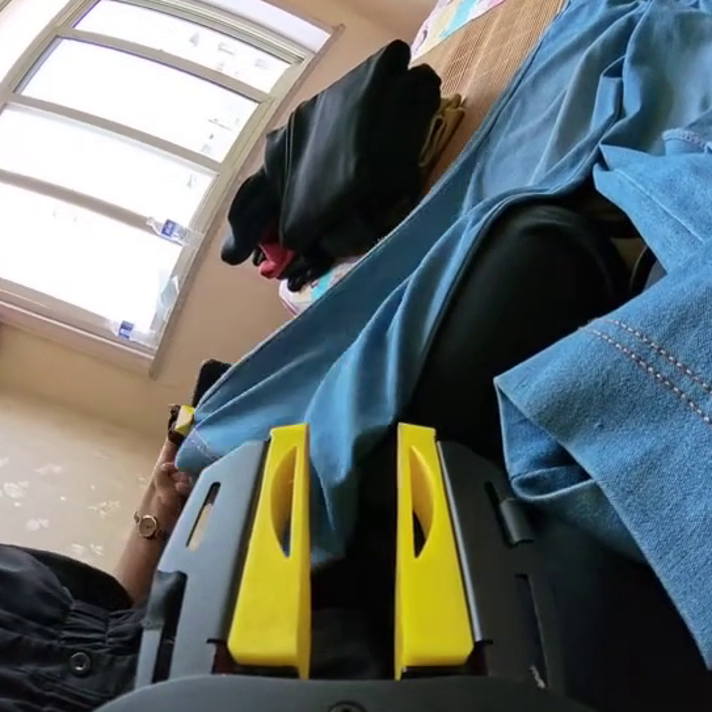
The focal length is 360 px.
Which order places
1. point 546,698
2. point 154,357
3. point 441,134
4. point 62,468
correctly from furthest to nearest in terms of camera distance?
point 154,357
point 62,468
point 441,134
point 546,698

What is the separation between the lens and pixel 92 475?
0.967m

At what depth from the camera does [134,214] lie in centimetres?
154.5

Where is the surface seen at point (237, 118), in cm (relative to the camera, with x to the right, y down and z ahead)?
(-59.5, -128.4, 171.4)

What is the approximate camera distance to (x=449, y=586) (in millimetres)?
61

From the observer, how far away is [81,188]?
143.2cm

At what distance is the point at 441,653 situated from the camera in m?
0.049

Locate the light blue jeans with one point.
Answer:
[556, 189]

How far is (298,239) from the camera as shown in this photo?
0.683 meters

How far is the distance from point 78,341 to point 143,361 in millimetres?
326

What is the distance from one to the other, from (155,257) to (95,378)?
62.9cm

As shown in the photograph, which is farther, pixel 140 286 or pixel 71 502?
pixel 140 286

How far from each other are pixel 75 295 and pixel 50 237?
1.092 ft

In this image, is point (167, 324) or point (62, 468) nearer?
point (62, 468)

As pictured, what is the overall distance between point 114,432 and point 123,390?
200 millimetres

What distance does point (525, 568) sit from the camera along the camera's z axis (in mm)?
65

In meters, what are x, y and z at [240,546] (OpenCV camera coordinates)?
(-0.025, 0.040, 0.069)

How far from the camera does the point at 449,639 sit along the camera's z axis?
2.01 inches
